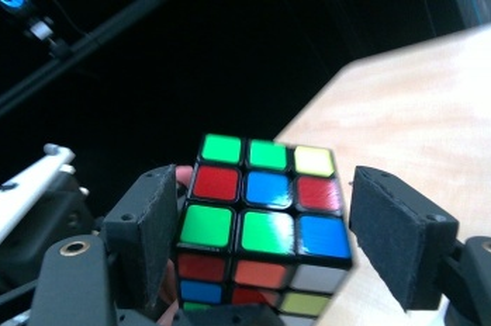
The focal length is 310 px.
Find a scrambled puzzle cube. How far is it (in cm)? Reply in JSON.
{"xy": [262, 245], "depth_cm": 9.1}
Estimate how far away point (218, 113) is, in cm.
115.4
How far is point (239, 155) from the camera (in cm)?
13.1
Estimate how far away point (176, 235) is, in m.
0.092
